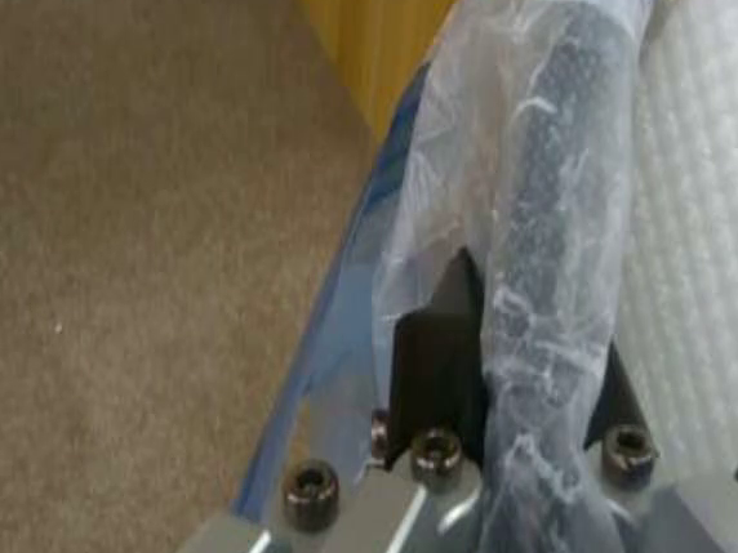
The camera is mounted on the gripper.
1. How far is pixel [110, 307] from pixel [41, 151] in mm?
161
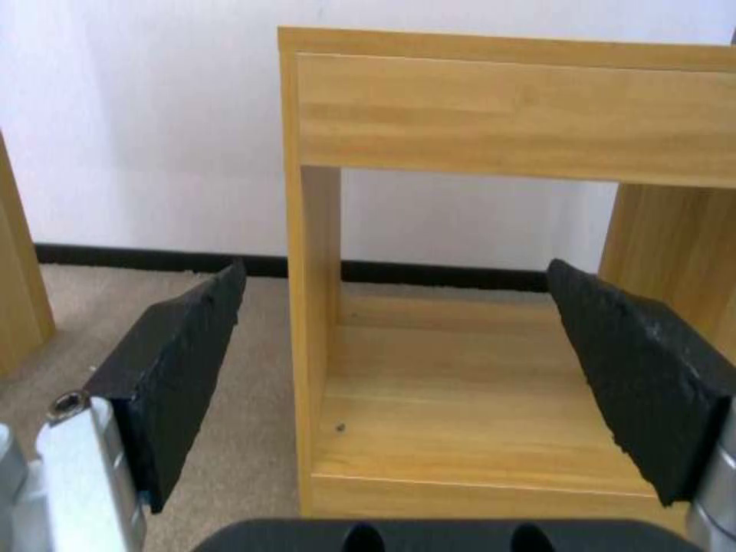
2. How far is pixel [27, 163] from pixel [67, 237] in mm?
171
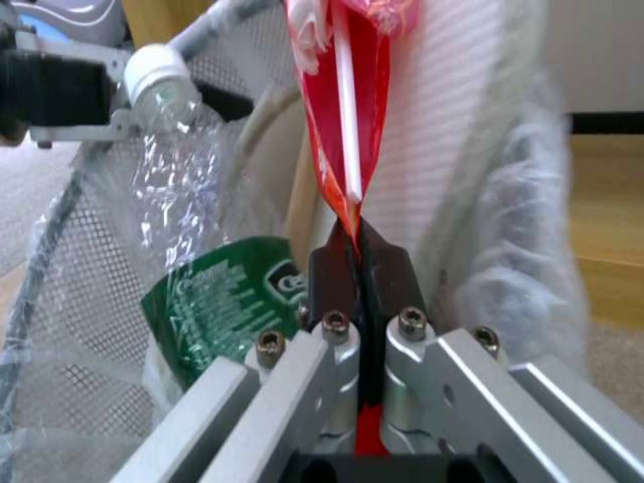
3. How far is pixel [90, 98] from pixel [68, 87] in mm?
9
